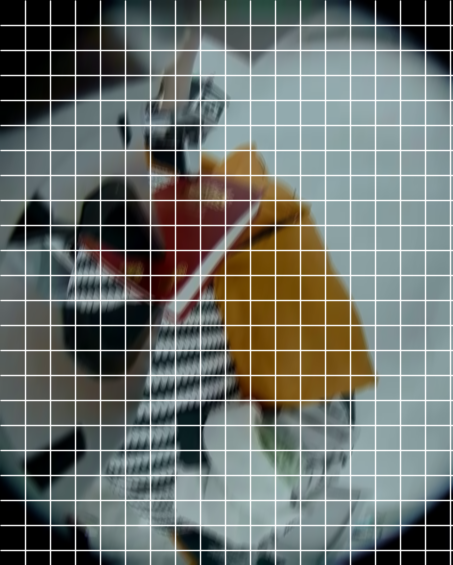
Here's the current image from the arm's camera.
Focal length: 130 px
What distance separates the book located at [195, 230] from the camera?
11.7cm
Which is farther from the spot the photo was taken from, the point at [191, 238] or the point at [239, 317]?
the point at [239, 317]
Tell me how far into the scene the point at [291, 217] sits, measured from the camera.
34.8cm
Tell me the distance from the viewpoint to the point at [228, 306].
40.3cm
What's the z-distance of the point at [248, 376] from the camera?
33.3cm
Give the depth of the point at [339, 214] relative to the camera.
34.5cm
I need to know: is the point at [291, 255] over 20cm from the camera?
yes
